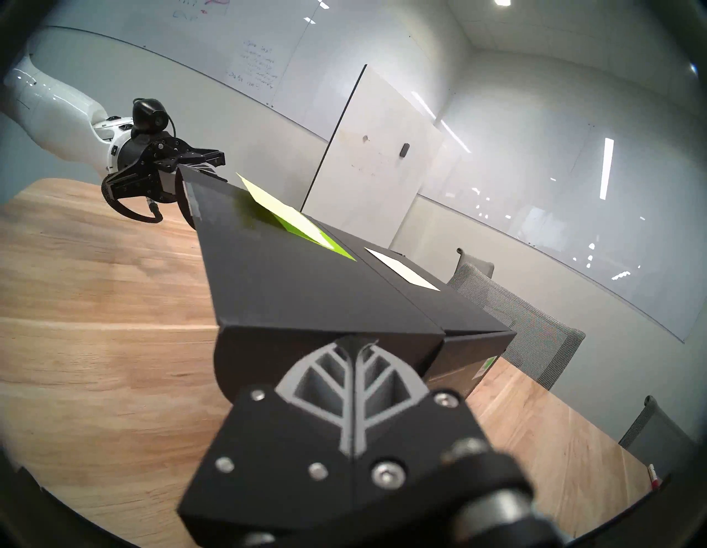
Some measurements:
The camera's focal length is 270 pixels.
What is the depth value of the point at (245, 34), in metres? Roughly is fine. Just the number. 1.4
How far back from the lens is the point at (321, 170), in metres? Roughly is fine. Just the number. 2.0
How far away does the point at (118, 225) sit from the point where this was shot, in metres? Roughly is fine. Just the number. 0.4
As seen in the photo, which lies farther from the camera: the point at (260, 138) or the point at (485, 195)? point at (485, 195)
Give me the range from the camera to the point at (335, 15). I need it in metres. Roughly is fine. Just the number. 1.7
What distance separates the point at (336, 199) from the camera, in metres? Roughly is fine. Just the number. 2.2
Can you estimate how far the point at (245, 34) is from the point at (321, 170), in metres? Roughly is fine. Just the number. 1.0
